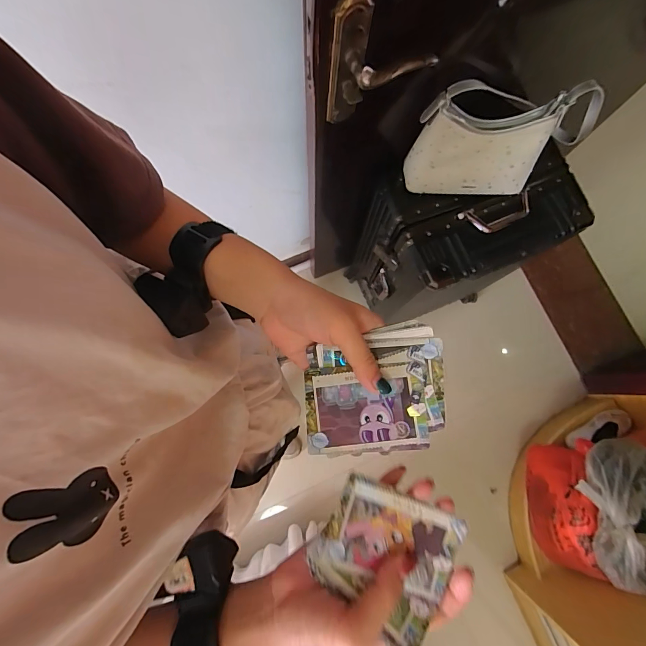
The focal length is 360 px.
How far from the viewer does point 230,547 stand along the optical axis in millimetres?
273

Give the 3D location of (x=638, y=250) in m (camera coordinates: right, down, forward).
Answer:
(1.383, -0.317, 1.581)

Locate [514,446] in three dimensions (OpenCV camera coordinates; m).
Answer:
(0.660, 0.428, 1.247)

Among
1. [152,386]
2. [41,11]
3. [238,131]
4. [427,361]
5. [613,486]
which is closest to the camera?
[152,386]

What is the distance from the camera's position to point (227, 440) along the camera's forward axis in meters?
0.306

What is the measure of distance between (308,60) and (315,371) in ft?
1.433

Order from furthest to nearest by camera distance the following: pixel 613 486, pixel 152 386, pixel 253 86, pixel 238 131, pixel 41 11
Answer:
pixel 613 486 > pixel 238 131 > pixel 253 86 > pixel 41 11 > pixel 152 386

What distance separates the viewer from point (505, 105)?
62.6cm

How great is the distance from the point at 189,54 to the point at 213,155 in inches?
7.42

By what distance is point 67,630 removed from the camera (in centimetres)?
16.8

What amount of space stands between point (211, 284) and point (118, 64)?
411mm

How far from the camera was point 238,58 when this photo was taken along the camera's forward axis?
0.485 m

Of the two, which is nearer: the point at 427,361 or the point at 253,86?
the point at 427,361

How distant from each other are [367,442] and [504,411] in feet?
4.065

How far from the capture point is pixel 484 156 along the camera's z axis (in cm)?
66.5

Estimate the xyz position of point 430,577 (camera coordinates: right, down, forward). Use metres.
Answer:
(0.073, 0.172, 0.245)

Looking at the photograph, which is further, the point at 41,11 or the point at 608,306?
the point at 608,306

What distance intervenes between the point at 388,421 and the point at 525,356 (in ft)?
4.056

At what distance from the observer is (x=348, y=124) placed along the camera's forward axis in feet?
2.511

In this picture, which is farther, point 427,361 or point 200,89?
point 200,89

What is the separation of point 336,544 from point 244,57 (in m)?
0.568

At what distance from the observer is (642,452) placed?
2.915ft

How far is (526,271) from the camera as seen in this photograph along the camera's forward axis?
4.080 ft
